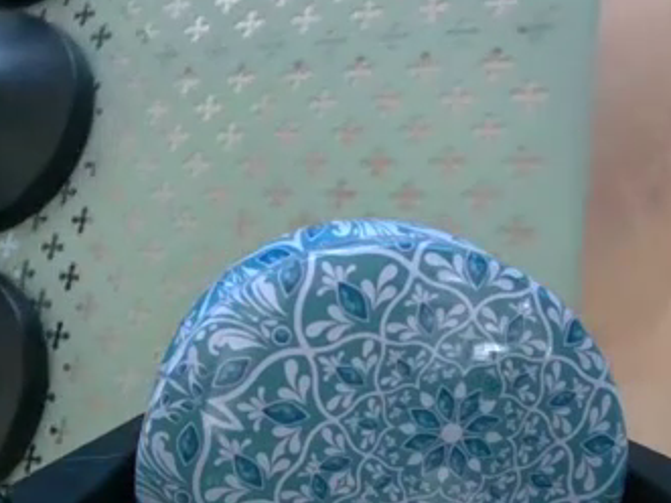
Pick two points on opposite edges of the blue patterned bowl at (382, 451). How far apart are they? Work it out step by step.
Real span ≈ 6.1 cm
Edges: (138, 453), (625, 453)
Span in the image = 625 - 138 = 487 px
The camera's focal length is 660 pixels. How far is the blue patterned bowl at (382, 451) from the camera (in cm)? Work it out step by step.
Depth = focal length * real span / span in the image = 660 * 6.1 / 487 = 8.3 cm
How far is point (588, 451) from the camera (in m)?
0.081
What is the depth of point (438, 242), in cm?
7.9
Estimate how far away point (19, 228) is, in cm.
18.2
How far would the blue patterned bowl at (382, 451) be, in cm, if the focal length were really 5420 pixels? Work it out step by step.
Depth = focal length * real span / span in the image = 5420 * 6.1 / 487 = 67.9 cm
